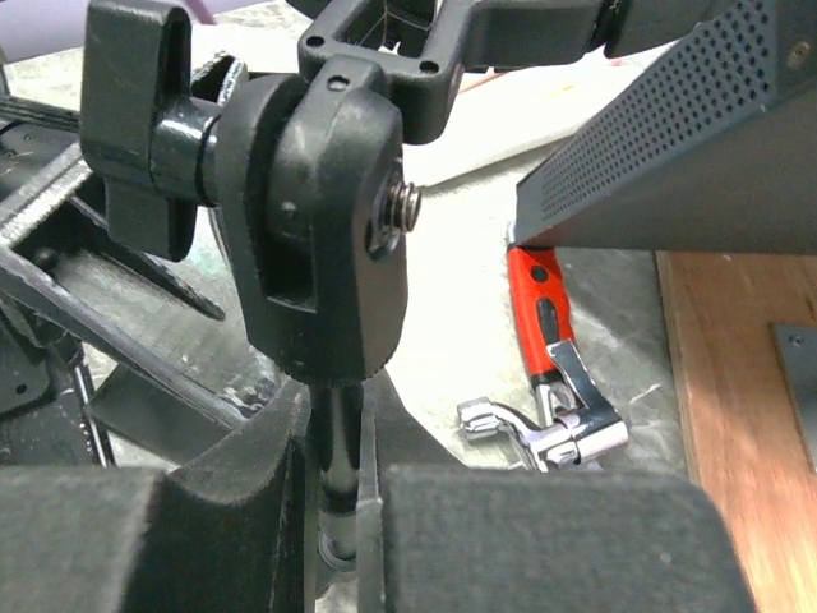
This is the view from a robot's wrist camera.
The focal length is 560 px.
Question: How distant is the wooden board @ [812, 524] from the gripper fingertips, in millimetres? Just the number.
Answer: 303

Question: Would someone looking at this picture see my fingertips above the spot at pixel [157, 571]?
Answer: yes

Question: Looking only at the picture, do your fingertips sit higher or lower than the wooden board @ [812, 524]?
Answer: higher

